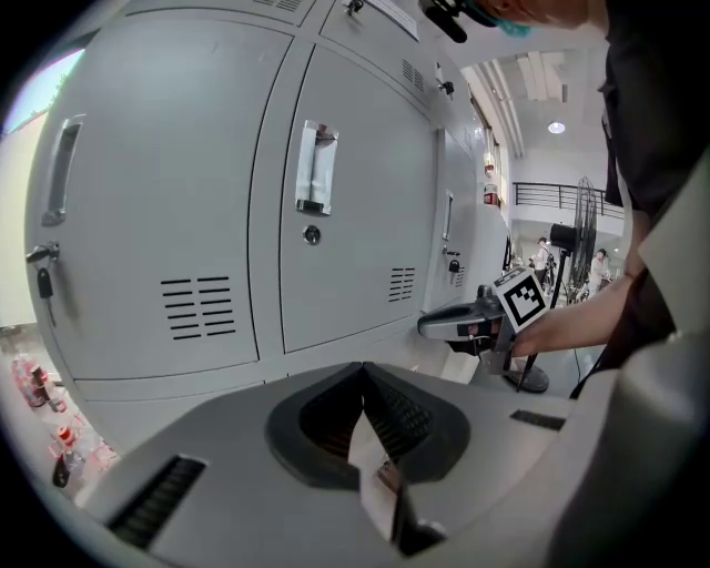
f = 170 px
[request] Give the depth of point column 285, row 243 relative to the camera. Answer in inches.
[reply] 6.5 inches
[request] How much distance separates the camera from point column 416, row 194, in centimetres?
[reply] 27.4 centimetres
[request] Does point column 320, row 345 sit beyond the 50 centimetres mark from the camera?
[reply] no
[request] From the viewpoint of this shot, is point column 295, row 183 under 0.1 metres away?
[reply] no
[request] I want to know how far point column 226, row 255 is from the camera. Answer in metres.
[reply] 0.132 metres
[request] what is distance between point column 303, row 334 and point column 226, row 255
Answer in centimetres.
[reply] 12.5 centimetres
